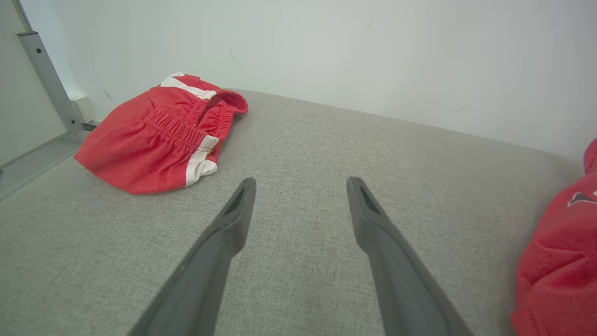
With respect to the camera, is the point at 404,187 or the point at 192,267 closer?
the point at 192,267

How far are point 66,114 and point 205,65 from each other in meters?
0.524

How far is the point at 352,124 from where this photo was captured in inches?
13.88

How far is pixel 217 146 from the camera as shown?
260 millimetres

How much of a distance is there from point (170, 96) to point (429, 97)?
1.819 feet

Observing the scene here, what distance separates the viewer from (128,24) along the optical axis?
0.591 metres

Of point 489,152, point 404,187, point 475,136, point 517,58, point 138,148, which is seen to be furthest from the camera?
point 517,58

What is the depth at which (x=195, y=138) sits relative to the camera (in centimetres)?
21.1

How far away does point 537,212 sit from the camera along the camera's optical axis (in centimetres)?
23.3

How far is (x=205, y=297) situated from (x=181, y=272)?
0.40 inches

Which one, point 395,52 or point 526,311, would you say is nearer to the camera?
point 526,311

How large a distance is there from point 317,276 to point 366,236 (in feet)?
0.335

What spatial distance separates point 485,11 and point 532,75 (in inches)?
7.12

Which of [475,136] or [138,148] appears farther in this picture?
[475,136]

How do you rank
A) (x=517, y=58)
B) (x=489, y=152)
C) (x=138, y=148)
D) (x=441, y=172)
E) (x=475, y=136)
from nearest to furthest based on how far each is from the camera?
1. (x=138, y=148)
2. (x=441, y=172)
3. (x=489, y=152)
4. (x=475, y=136)
5. (x=517, y=58)

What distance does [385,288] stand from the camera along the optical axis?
0.065 metres

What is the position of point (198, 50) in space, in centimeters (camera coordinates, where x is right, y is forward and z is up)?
(-27.8, 59.6, 34.4)

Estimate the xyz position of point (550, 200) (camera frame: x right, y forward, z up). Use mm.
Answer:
(290, 252, -26)

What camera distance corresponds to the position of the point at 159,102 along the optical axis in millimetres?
281

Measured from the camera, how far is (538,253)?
167 millimetres

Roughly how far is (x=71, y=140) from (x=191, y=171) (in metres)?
0.887

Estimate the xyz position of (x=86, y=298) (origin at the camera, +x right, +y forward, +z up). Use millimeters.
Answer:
(-147, 145, -82)

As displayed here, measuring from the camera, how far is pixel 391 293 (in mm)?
61
